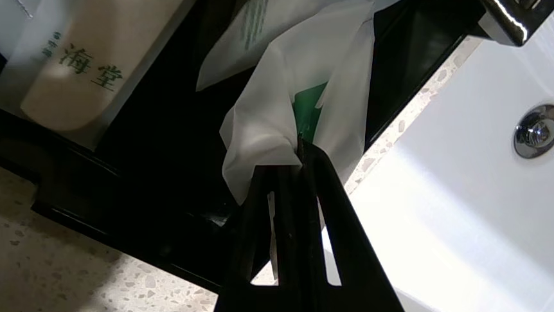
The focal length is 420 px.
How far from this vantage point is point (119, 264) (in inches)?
7.62

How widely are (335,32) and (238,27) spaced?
0.033m

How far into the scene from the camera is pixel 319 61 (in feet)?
0.451

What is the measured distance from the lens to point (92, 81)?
0.144m

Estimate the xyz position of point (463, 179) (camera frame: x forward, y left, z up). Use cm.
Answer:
(42.9, -18.6, -2.4)

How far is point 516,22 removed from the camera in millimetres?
122

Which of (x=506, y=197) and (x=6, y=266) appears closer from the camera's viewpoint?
(x=6, y=266)

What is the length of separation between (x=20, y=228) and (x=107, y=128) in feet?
0.212

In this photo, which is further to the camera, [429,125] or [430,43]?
[429,125]

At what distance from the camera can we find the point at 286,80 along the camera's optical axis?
5.23 inches

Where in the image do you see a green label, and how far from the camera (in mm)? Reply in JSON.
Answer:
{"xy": [307, 112], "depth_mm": 138}

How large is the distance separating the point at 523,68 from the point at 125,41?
0.364m

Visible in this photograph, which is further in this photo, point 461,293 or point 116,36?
point 461,293

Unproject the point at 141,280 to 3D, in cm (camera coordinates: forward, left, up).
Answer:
(20.0, 6.7, -6.1)

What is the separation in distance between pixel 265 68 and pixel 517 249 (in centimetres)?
47.1

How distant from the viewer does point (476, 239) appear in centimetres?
46.2

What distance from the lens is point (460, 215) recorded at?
1.458 feet

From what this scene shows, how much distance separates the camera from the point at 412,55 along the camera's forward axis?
150 millimetres
